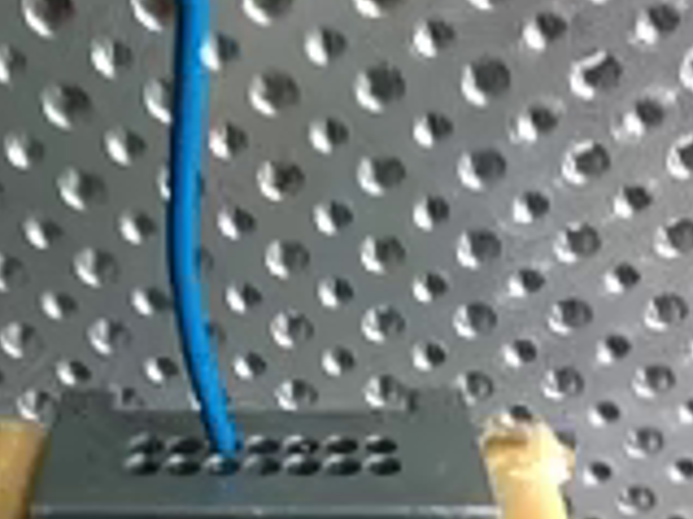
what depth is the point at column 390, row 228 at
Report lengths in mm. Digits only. 270
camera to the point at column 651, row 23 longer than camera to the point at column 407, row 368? no
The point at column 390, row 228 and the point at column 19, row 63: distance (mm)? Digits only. 81
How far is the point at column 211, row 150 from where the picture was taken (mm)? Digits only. 257
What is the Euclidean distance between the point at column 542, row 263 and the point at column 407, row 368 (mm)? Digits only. 40
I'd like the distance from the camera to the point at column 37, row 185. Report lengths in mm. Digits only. 260
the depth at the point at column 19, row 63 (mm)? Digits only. 246
